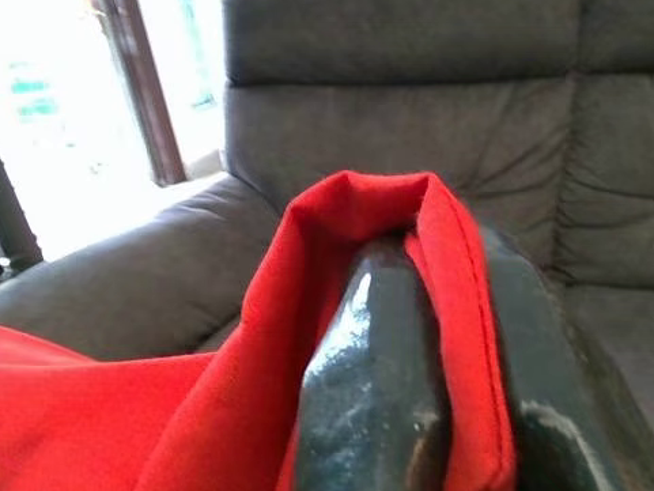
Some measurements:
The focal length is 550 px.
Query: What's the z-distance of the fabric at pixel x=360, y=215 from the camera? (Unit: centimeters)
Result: Close to 8.2 centimeters.
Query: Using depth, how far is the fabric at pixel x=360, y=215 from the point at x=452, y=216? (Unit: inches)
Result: Roughly 0.6 inches.
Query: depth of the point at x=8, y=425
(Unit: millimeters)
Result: 95 millimeters, roughly.
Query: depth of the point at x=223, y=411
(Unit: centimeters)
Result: It's 7.5 centimeters away.
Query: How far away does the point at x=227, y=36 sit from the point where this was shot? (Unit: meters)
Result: I'd say 1.067 meters.
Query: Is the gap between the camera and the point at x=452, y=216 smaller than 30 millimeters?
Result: no
